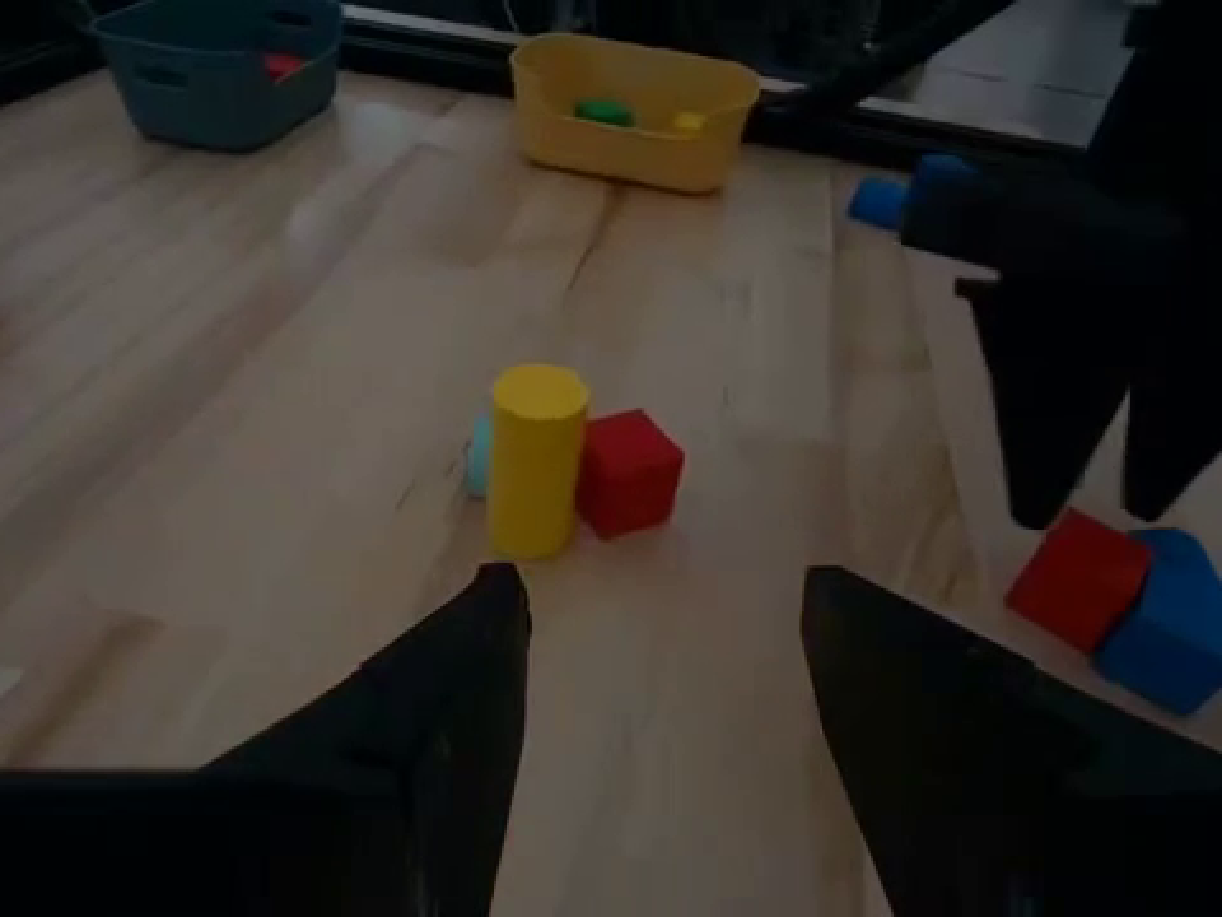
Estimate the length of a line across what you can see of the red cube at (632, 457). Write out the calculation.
True span ≈ 4.2 cm
Edges: (622, 533), (639, 412)
Apparent span = sqrt((639 - 622)^2 + (533 - 412)^2) = 122 px
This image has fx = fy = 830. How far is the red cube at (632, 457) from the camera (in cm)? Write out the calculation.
Distance from the camera = focal length * true span / apparent span = 830 * 4.2 / 122 = 28.6 cm
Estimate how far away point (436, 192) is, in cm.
48.4
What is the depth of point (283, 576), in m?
0.26
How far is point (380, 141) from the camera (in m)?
0.53
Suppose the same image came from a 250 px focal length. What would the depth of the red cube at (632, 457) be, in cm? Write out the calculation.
Distance from the camera = focal length * true span / apparent span = 250 * 4.2 / 122 = 8.6 cm
